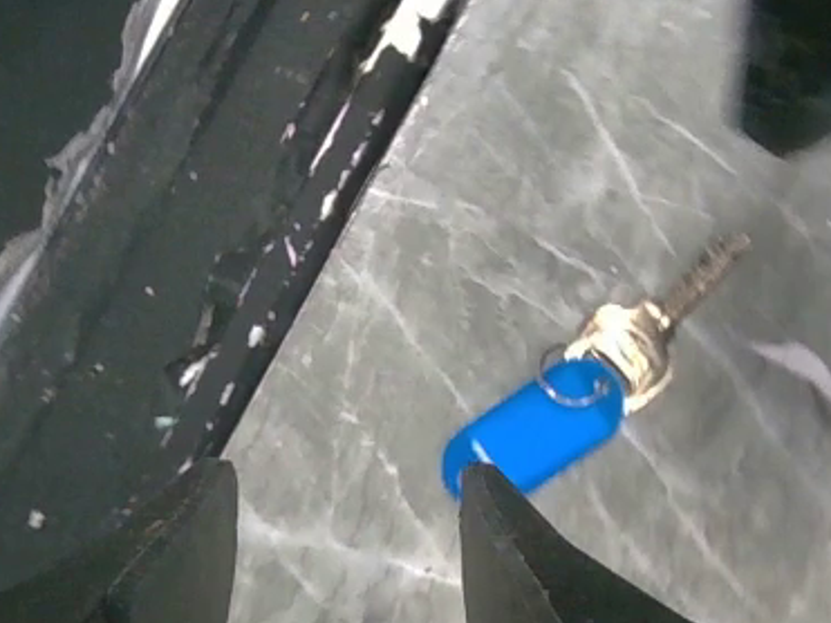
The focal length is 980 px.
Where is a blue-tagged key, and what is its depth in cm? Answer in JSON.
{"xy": [601, 379], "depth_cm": 23.5}
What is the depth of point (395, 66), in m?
0.248
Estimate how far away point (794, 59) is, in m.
0.119
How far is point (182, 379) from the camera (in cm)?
24.8
